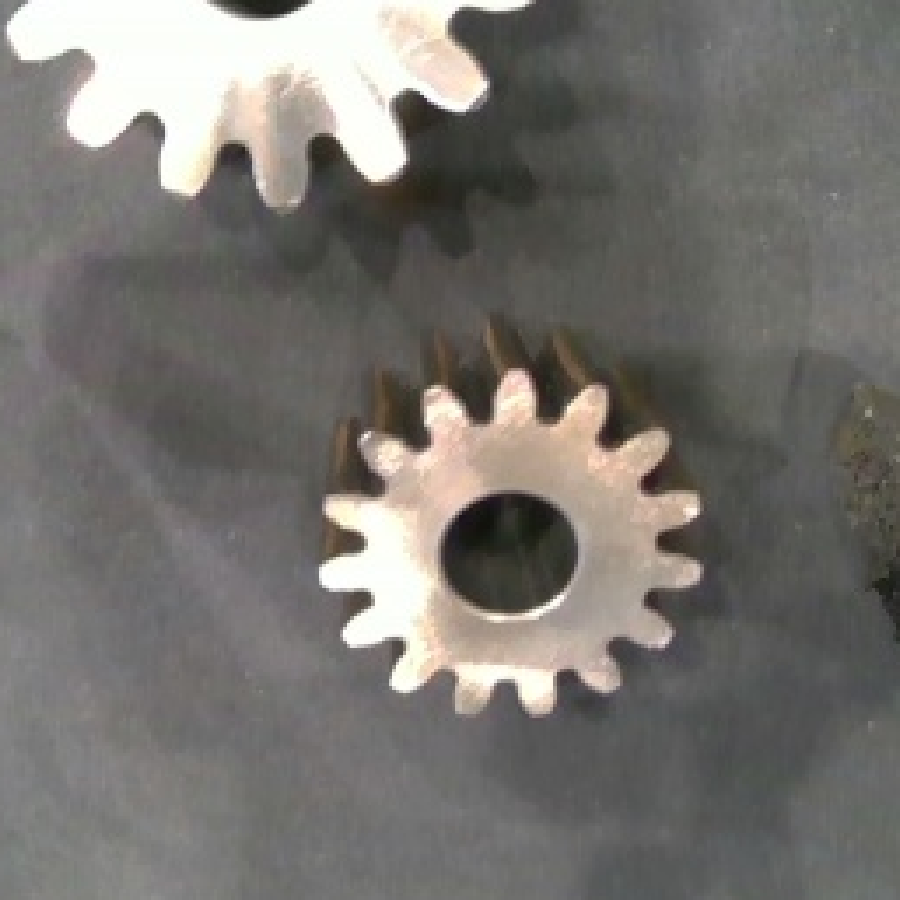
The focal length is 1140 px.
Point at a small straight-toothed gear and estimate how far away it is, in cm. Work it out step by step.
Pixel: (506, 513)
Edges: (326, 509), (679, 525)
Apparent span = √((679 − 326)² + (525 − 509)²) = 353 px
Physical span ≈ 3.8 cm
Depth = focal length × physical span ÷ apparent span = 1140 × 3.8 ÷ 353 = 12.3 cm
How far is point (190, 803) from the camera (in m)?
0.172
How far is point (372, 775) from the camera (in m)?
0.167
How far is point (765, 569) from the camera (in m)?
0.150
